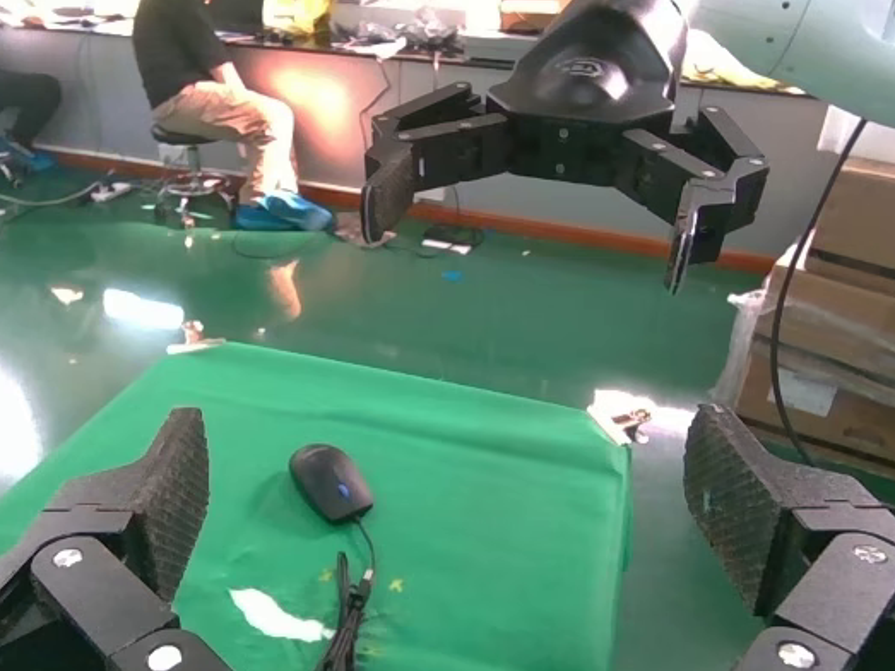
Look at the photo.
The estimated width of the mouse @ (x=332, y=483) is 0.060 metres.
